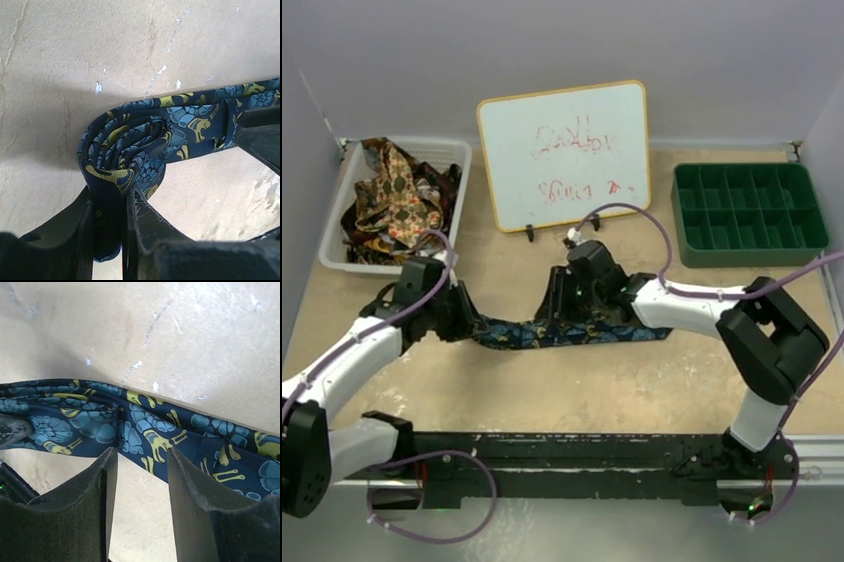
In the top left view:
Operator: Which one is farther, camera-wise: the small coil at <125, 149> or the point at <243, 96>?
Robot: point at <243, 96>
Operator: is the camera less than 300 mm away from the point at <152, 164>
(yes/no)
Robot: Yes
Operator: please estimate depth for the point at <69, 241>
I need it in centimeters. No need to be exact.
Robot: 7
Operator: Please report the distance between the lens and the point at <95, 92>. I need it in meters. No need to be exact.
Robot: 0.18
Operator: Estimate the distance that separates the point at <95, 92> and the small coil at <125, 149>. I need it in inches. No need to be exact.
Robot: 2
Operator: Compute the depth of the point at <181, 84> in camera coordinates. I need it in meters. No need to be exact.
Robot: 0.22
